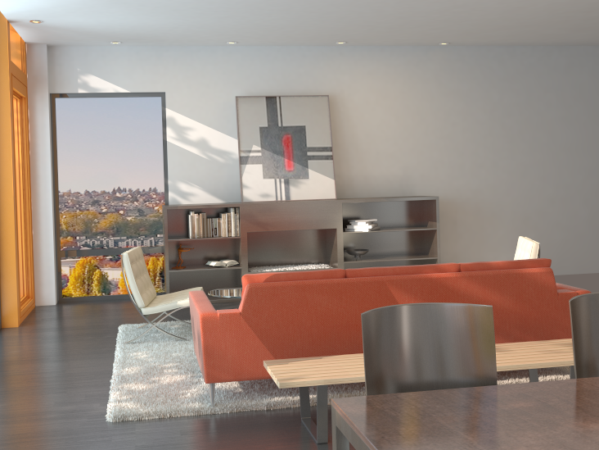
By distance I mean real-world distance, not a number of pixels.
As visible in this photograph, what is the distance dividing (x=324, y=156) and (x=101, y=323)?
11.4ft

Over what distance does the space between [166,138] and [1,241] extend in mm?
2560

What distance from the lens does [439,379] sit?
2.63 m

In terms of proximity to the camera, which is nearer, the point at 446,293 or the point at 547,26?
the point at 446,293

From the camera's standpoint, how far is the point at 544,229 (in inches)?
401

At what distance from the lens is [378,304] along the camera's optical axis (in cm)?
461

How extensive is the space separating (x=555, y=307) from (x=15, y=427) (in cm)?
349

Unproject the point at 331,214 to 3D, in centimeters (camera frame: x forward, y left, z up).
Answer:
(881, -38, 13)

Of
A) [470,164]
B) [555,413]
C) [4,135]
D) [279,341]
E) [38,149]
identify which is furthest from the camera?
[470,164]

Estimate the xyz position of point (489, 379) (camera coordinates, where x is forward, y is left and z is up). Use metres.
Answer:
(2.58, -0.66, -0.53)

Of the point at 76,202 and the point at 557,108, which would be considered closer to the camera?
the point at 76,202

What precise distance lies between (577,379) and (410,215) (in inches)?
278

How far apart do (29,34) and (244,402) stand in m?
5.34

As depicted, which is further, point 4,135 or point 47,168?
point 47,168

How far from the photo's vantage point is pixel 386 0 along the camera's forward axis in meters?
7.06

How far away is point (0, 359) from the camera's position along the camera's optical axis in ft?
19.7

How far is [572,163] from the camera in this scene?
10227 mm

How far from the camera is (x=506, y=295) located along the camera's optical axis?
4795 mm

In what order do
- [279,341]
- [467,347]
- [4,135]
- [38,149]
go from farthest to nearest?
[38,149]
[4,135]
[279,341]
[467,347]

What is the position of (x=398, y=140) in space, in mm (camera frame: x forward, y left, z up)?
(9661, -1303, 1119)

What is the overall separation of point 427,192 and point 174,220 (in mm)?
3386

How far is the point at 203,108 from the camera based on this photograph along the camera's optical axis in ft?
29.8

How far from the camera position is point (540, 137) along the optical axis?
10.1 meters
